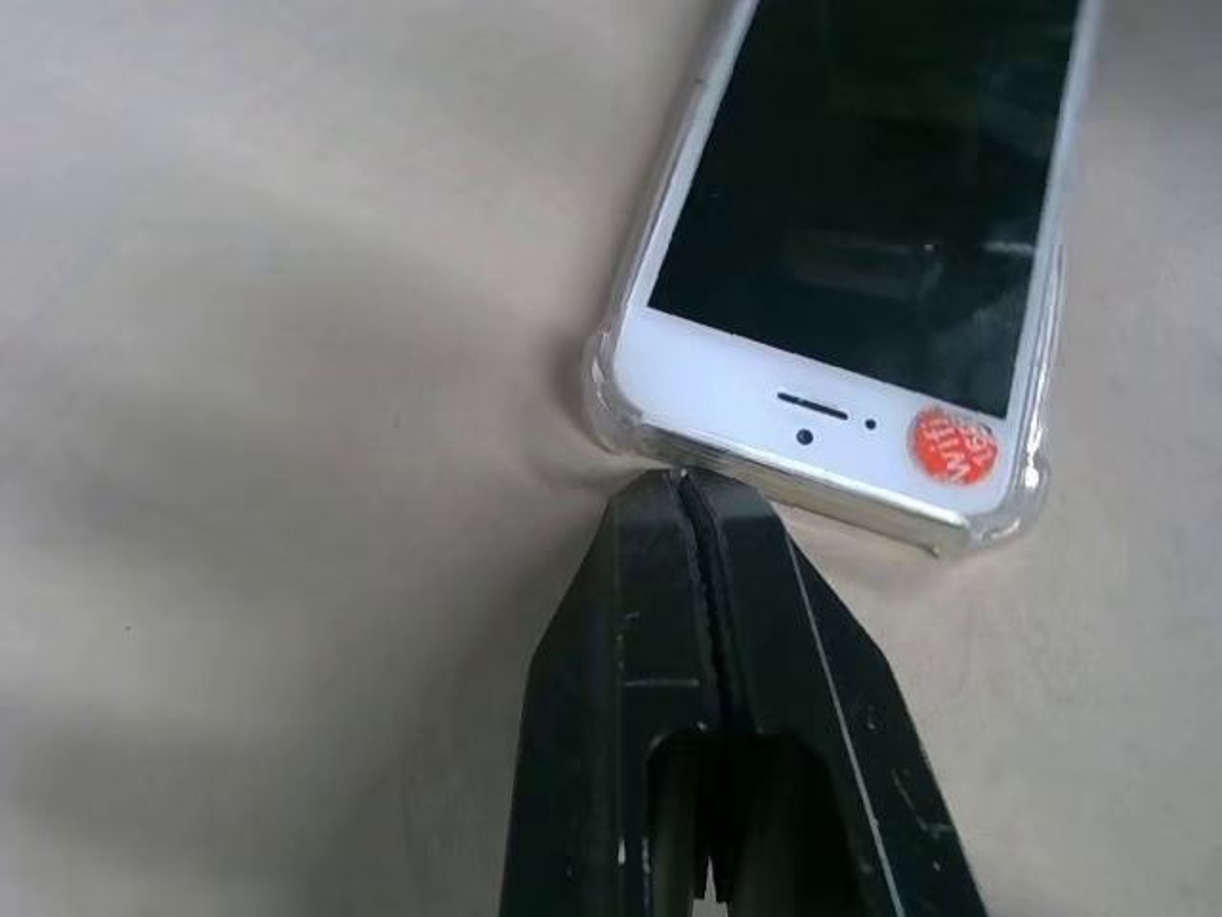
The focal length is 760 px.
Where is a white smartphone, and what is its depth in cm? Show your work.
Pixel: (837, 310)
Edge pixels: (648, 222), (1058, 270)
Span in pixels = √((1058 − 648)² + (270 − 222)²) = 413 px
True span ≈ 6.0 cm
Distance = focal length × true span ÷ span in pixels = 760 × 6.0 ÷ 413 = 11.0 cm
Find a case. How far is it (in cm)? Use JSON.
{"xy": [944, 533], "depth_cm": 9.7}
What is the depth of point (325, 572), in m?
0.094
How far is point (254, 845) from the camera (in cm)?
8.3
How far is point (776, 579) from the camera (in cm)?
6.9
